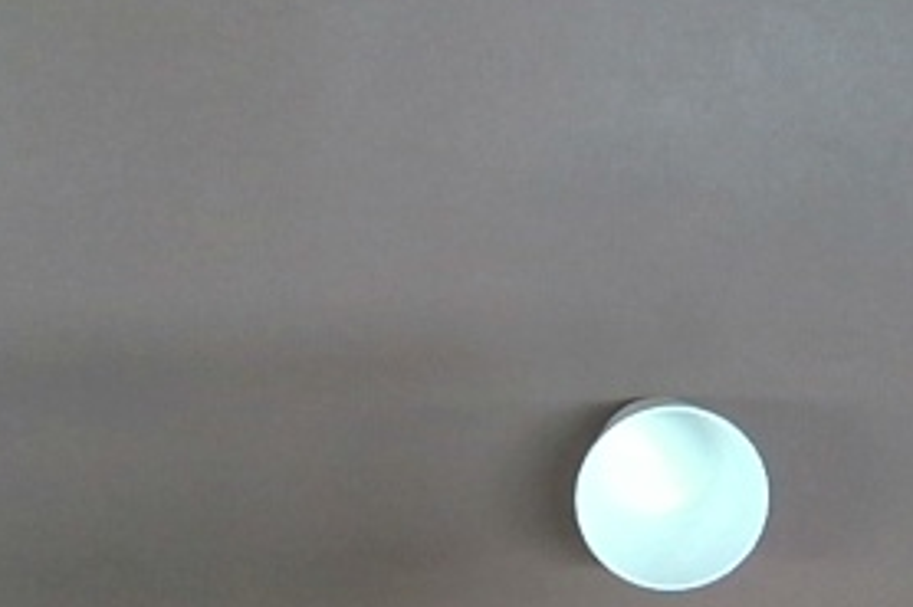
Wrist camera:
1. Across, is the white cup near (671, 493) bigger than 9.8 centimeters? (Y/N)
N.
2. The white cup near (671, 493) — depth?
57 centimeters.
